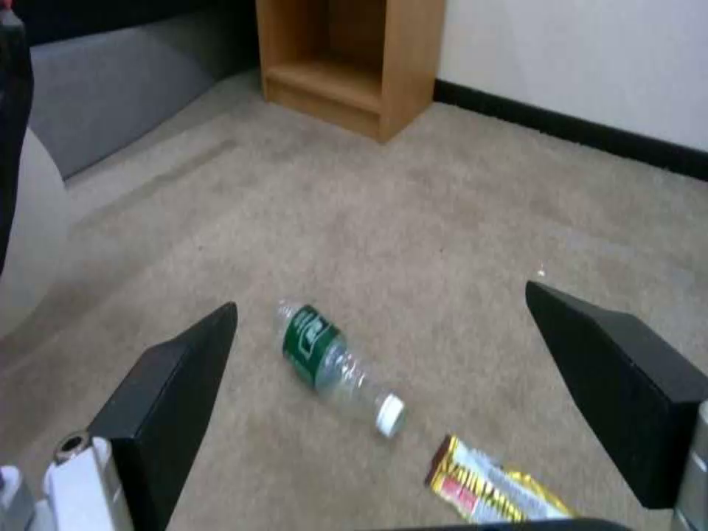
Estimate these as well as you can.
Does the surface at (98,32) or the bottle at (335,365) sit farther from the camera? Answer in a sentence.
Comparing the surface at (98,32) with the bottle at (335,365), the object at greater depth is the surface at (98,32).
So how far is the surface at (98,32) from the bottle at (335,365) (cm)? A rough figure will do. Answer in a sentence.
The 3D distance between the surface at (98,32) and the bottle at (335,365) comes to 74 cm.
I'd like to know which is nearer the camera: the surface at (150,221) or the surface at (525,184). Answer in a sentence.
Between the surface at (150,221) and the surface at (525,184), the one that comes first in depth is the surface at (150,221).
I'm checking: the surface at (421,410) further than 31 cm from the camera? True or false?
True.
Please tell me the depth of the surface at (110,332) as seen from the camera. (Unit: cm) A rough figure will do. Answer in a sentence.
The range from the camera to the surface at (110,332) is 49 cm.
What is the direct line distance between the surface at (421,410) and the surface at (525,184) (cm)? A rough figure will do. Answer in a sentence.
The direct distance between the surface at (421,410) and the surface at (525,184) works out to 54 cm.
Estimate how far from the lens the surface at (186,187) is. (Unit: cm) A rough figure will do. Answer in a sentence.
The distance from the camera to the surface at (186,187) comes out to 73 cm.
